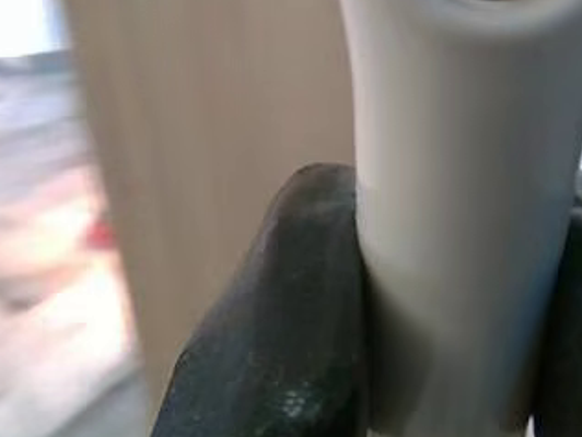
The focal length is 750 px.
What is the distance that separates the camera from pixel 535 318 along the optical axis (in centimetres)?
7.1

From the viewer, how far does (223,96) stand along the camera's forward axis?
875 millimetres

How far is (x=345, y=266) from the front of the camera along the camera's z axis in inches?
2.73

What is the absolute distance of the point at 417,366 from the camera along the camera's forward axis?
7.4 centimetres

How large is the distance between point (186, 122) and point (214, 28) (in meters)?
0.116

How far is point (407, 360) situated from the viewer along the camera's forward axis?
0.074 metres

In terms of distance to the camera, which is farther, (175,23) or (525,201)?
(175,23)

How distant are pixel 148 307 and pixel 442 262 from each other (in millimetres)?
959

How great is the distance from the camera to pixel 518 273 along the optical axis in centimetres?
6.7

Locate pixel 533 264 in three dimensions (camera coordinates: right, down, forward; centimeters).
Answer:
(2.2, 0.4, 6.7)

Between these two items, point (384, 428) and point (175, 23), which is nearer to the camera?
point (384, 428)

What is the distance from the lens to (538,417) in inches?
3.12

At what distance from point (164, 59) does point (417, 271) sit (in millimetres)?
819

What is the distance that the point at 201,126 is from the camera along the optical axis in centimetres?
89.0

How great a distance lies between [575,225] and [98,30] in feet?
2.711

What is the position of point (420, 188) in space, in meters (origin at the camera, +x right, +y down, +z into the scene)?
(0.011, -0.003, 0.065)

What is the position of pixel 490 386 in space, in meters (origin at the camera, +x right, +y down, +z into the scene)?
(0.020, 0.017, 0.075)

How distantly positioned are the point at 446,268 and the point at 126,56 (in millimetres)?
826

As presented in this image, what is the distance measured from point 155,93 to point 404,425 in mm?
821

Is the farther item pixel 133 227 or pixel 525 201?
pixel 133 227

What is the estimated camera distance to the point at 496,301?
6.8cm
